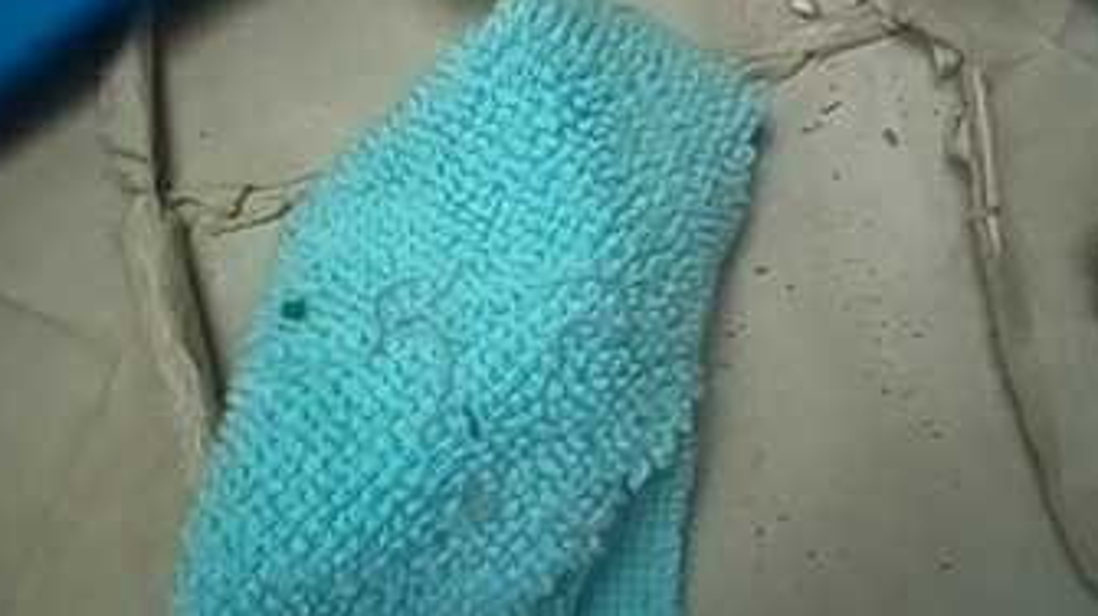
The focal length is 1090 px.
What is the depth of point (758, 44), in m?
0.14
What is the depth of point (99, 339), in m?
0.15
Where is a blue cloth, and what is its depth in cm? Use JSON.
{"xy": [437, 525], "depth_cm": 11.3}
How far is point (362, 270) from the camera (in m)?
0.12
